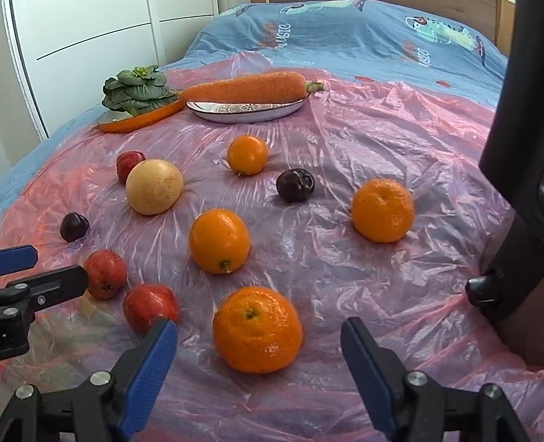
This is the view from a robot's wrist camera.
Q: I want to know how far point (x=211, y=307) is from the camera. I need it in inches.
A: About 6.2 inches
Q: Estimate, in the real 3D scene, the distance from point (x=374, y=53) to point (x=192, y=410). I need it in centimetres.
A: About 102.5 centimetres
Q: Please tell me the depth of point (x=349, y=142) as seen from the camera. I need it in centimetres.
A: About 27.1 centimetres
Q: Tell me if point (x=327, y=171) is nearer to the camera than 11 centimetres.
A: No
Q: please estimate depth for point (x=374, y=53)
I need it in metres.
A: About 0.795 metres
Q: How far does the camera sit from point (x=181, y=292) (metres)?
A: About 0.167 metres
